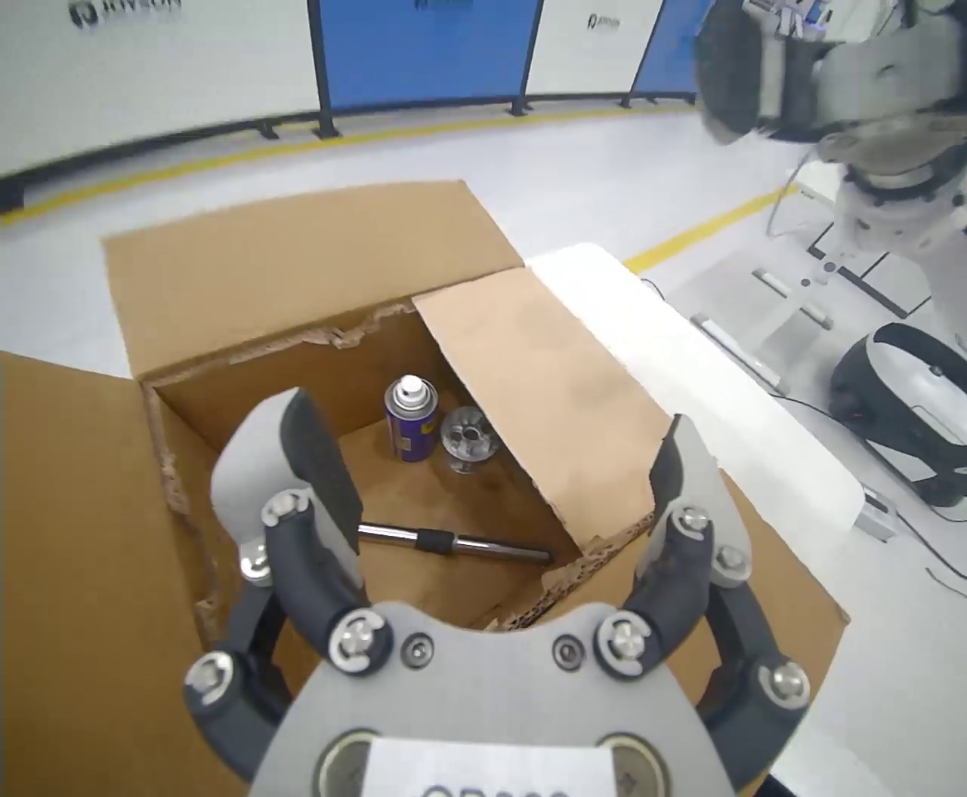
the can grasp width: 4.2 centimeters
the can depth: 29.8 centimeters
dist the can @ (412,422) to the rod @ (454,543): 11.5 centimeters
